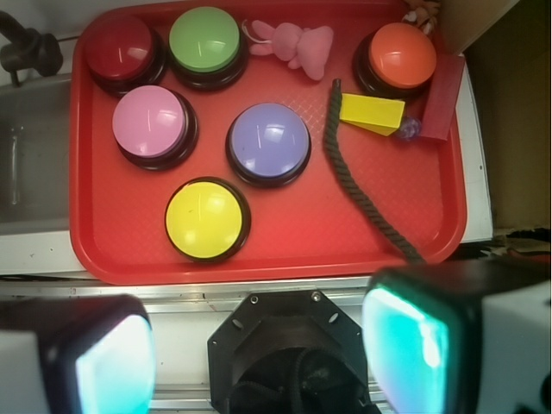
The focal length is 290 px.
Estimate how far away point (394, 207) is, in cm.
30.4
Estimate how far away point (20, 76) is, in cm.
31.6
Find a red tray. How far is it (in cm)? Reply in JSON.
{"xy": [94, 250], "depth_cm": 29.9}
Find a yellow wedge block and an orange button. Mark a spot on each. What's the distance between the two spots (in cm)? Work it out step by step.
Yellow wedge block: pixel (373, 113), depth: about 29.2 cm
Orange button: pixel (397, 54), depth: about 27.5 cm
Difference across the image: about 5.9 cm
Depth difference = 29.2 - 27.5 = 1.7 cm
Total distance = sqrt(difference across the image^2 + depth difference^2) = sqrt(5.9^2 + 1.7^2) = 6.1 cm
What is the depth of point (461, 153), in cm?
29.2
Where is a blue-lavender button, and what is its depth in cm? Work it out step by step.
Position in the image: (269, 142)
Opposite edges: (227, 144), (310, 144)
Span in pixels = 310 - 227 = 83 px
Physical span: about 8.1 cm
Distance = focal length * physical span / span in pixels = 290 * 8.1 / 83 = 28.3 cm
